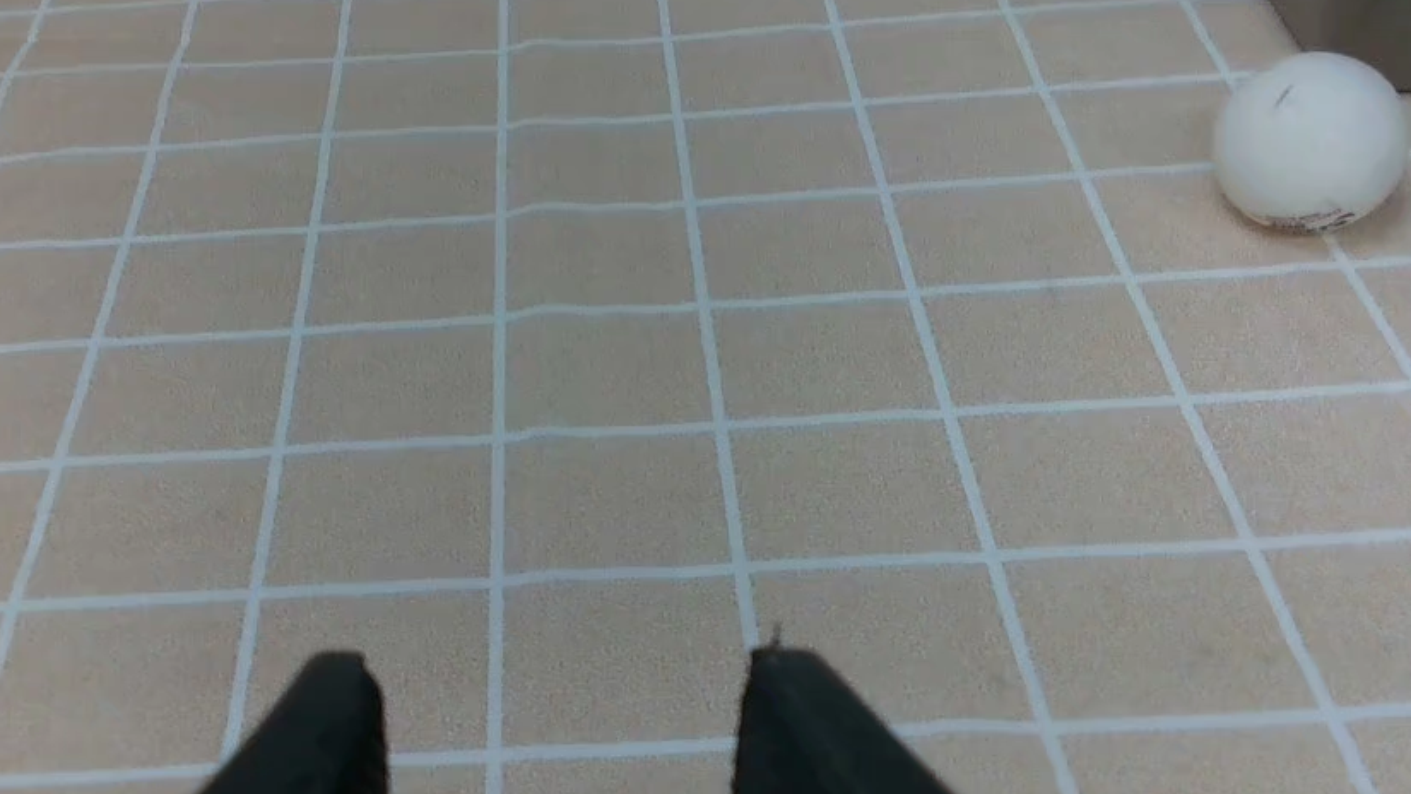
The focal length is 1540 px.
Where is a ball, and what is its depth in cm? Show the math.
Position in the image: (1309, 141)
Endpoints: (1309, 52), (1309, 230)
Span in pixels = 230 - 52 = 178 px
Physical span ≈ 4.0 cm
Depth = focal length · physical span / span in pixels = 1540 · 4.0 / 178 = 34.6 cm
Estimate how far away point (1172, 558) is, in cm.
29.3
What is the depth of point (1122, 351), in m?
0.334
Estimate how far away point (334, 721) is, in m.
0.101
